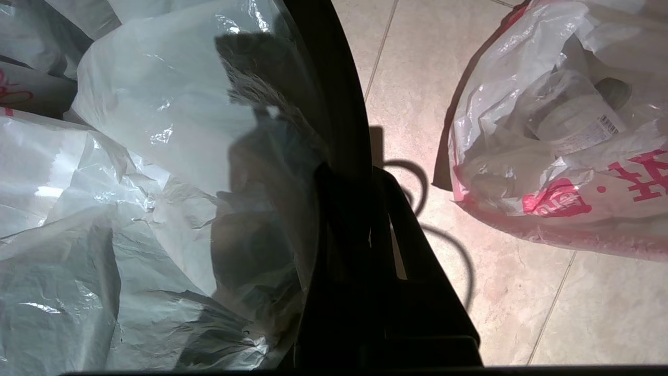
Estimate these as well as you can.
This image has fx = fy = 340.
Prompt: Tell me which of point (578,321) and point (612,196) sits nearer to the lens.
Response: Point (612,196) is closer.

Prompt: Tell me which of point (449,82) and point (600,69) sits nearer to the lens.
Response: Point (600,69) is closer.

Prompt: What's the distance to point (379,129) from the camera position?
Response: It's about 38 cm away.

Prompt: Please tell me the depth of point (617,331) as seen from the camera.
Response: Roughly 43 cm from the viewpoint.

